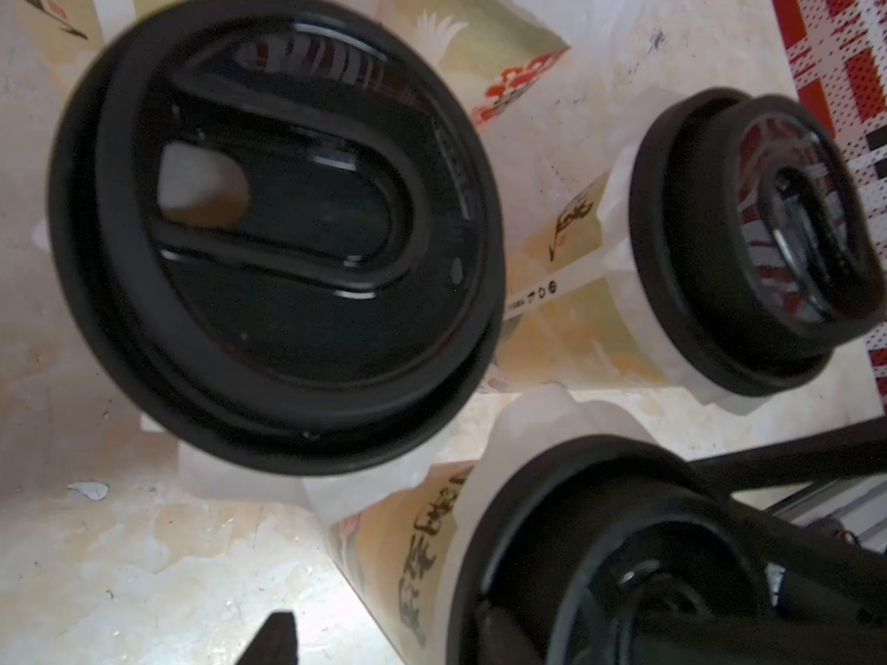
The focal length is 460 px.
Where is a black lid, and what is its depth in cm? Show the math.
Location: (297, 333)
Opposite edges: (53, 244), (500, 224)
Apparent size = √((500 - 53)² + (244 - 224)²) = 447 px
True size ≈ 7.8 cm
Distance = focal length × true size / apparent size = 460 × 7.8 / 447 = 8.0 cm
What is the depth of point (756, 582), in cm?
10.8
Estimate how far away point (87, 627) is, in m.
0.212
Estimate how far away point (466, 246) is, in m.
0.088
